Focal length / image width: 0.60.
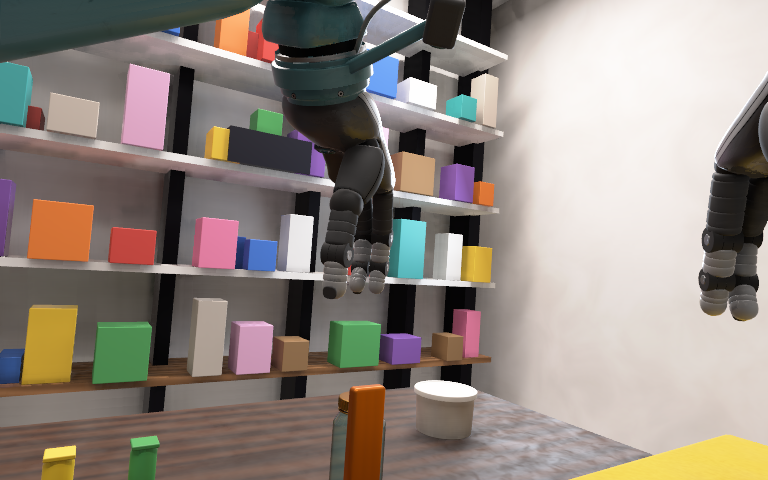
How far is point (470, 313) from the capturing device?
2680mm

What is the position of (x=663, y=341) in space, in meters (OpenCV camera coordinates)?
(1.349, 0.490, 2.273)

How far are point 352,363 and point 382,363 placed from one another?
199 millimetres

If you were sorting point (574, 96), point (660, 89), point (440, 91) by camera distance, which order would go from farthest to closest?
point (440, 91), point (574, 96), point (660, 89)

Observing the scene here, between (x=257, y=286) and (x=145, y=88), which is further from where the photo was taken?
(x=257, y=286)

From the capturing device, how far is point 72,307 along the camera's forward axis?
5.596ft

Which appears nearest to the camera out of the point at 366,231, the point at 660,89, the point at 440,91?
the point at 366,231

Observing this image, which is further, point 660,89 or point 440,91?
point 440,91

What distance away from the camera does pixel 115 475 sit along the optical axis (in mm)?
602

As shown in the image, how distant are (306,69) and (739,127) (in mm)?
238

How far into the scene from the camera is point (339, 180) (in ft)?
1.04

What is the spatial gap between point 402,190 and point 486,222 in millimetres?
1174

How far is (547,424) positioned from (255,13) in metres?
2.37

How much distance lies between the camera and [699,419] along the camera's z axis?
211.5 centimetres

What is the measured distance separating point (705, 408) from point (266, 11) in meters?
2.51

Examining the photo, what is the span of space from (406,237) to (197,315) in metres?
1.05

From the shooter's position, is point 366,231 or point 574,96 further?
point 574,96

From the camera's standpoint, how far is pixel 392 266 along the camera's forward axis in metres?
2.42

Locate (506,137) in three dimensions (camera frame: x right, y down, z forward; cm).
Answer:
(84.9, -71.0, 326.5)

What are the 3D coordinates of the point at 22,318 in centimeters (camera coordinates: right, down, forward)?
(-146.6, 31.8, 191.1)

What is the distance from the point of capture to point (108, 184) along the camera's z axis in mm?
2077

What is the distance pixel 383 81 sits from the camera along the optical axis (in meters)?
2.33

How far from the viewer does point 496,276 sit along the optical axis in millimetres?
3232
